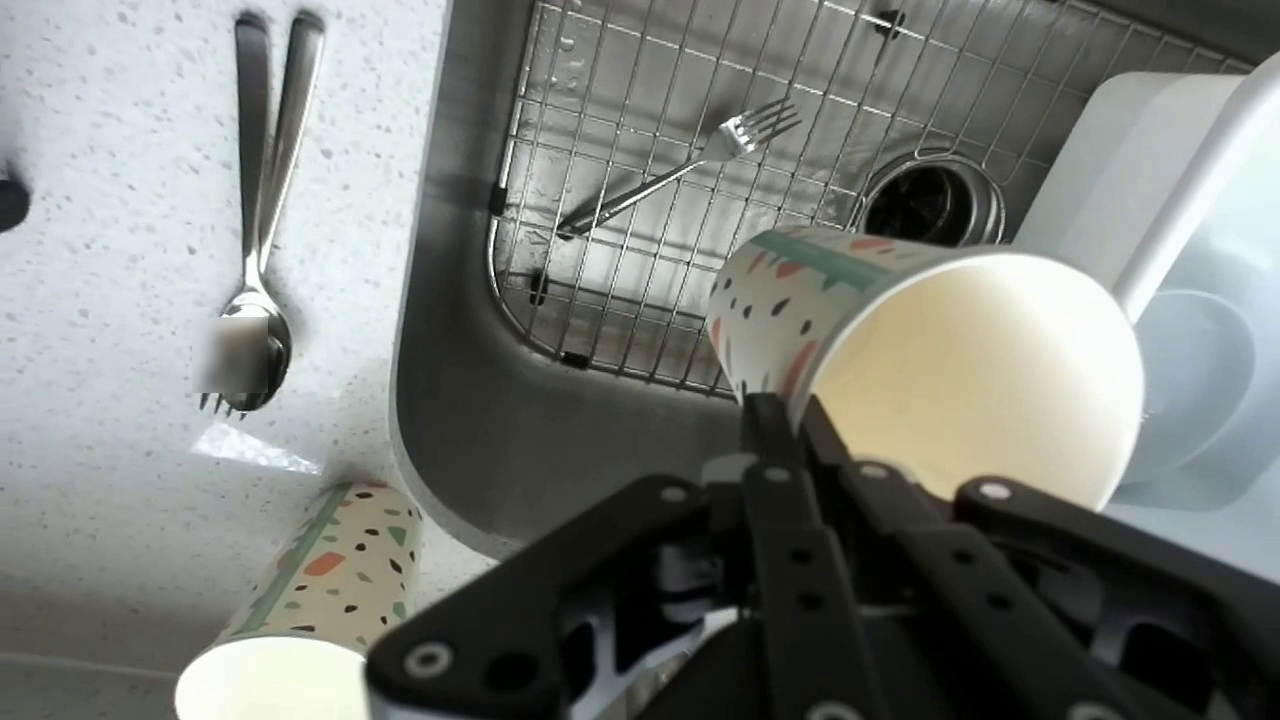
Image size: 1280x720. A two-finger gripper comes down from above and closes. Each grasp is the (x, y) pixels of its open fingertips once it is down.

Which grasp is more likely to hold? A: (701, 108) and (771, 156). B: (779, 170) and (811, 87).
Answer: A

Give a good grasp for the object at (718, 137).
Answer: [[695, 108], [735, 174]]

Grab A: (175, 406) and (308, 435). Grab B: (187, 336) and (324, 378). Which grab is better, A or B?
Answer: B

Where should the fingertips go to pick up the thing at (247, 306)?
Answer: [[217, 235], [303, 260]]

